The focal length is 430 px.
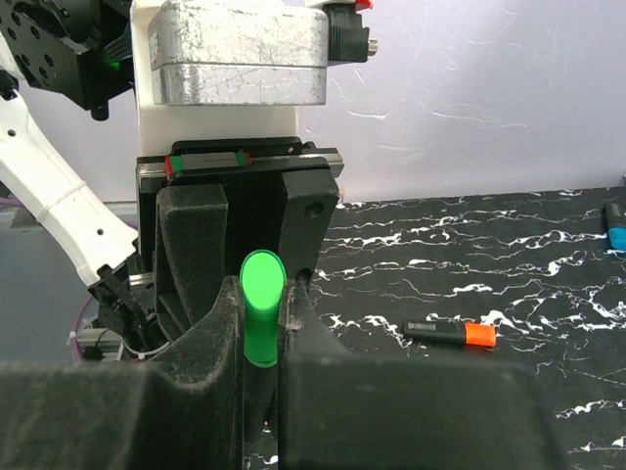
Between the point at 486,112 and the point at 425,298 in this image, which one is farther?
the point at 486,112

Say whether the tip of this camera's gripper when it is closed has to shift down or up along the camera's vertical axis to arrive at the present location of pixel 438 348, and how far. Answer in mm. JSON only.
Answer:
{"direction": "down", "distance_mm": 113}

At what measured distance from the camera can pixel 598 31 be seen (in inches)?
24.15

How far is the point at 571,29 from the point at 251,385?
68.2cm

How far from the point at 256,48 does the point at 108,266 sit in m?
0.374

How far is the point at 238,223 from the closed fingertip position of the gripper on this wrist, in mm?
27

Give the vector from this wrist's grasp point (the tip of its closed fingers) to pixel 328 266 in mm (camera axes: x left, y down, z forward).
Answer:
(-36, 26, 450)

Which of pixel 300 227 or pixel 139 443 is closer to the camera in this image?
pixel 139 443

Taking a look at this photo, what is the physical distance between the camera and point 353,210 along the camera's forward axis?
2.253 feet

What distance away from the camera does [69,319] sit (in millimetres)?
544

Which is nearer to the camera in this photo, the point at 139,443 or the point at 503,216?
the point at 139,443

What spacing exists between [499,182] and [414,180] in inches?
6.20

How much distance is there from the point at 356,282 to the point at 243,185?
17.69 inches

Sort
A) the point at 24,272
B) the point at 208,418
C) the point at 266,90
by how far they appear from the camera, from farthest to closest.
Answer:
1. the point at 24,272
2. the point at 266,90
3. the point at 208,418

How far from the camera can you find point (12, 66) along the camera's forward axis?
239 millimetres

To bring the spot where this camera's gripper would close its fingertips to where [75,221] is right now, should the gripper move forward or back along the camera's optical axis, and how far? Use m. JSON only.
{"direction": "forward", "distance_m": 0.250}

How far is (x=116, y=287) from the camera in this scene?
0.407 metres

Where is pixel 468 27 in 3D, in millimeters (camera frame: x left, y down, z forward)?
(-211, -283, 591)

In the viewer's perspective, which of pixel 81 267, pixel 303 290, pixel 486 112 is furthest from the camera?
pixel 486 112

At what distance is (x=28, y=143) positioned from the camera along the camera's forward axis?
386mm

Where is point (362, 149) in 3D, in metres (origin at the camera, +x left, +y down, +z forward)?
(-0.080, -0.140, 0.704)

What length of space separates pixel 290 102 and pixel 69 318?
0.565m

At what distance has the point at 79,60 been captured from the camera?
19.6cm

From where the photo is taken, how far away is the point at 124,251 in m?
0.422

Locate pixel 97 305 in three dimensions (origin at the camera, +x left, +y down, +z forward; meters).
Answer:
(0.294, 0.097, 0.560)

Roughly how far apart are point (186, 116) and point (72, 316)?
52.4cm

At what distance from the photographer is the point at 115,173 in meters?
0.701
